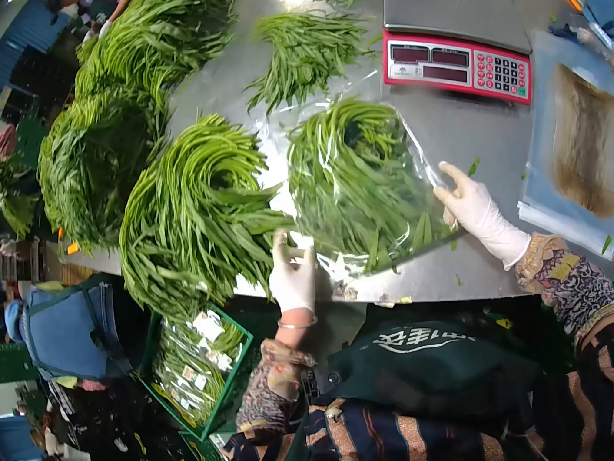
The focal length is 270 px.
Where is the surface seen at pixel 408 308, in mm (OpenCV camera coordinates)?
(288, 226, 700)

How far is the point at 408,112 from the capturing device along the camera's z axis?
17.21 inches

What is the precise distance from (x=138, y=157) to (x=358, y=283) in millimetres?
655

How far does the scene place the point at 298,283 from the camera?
15.38 inches

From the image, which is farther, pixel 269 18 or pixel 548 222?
pixel 269 18

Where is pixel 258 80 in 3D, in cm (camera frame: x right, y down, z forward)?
(-12.3, -35.2, 55.2)

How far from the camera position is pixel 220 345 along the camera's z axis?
0.768 m

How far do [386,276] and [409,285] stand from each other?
0.136 feet

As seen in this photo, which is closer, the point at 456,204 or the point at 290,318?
the point at 456,204

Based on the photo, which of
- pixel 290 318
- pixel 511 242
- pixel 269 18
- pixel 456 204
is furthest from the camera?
pixel 269 18

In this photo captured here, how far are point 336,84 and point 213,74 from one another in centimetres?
39.1

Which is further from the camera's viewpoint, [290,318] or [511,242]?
[290,318]

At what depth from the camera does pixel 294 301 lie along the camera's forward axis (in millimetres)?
388

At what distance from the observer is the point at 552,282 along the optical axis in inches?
8.75

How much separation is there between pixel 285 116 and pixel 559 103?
0.579 m

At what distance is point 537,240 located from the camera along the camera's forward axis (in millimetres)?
243

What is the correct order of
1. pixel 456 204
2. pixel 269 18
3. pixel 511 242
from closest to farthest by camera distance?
pixel 511 242 < pixel 456 204 < pixel 269 18

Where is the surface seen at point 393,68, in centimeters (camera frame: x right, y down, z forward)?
(15.0, -29.6, 40.1)

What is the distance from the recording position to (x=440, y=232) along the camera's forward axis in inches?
14.25

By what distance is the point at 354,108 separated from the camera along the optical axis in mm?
393

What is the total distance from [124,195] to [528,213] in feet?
3.045

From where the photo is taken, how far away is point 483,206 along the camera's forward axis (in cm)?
29.1

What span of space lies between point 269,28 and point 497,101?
1.748ft
